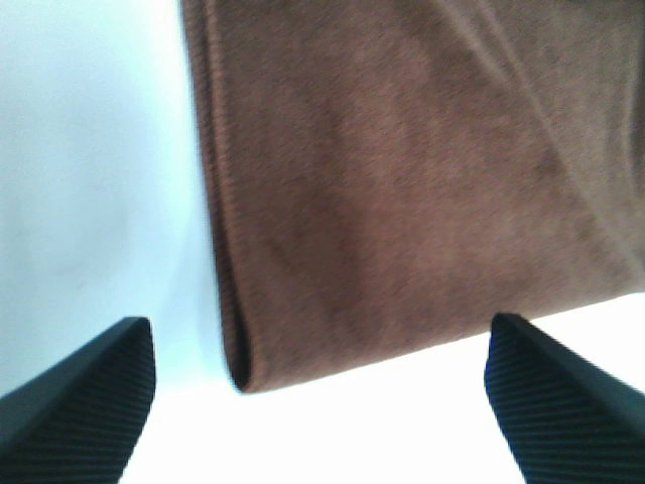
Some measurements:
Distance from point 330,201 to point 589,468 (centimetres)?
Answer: approximately 13.4 centimetres
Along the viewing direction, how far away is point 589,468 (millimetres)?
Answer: approximately 81 millimetres
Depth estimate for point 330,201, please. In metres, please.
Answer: approximately 0.200 metres
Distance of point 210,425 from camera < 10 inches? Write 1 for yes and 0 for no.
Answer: 1
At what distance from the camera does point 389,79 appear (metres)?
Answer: approximately 0.216 metres
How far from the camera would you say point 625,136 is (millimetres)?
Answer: approximately 312 millimetres
